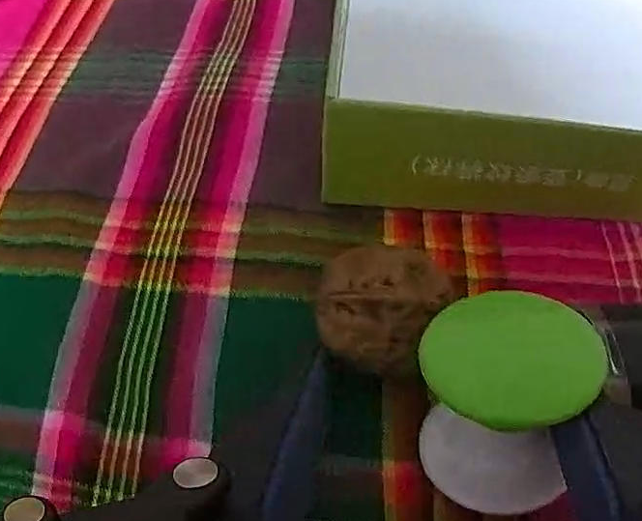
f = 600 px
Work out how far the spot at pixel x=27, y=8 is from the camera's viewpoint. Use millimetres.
around 212 millimetres
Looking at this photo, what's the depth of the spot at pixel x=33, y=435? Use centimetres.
around 12.1 centimetres
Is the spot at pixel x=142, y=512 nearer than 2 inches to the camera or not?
nope
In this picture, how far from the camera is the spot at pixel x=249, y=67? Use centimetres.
around 18.9 centimetres
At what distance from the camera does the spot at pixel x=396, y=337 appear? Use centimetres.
around 11.8 centimetres
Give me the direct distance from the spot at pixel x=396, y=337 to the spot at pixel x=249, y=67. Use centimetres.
around 11.3 centimetres
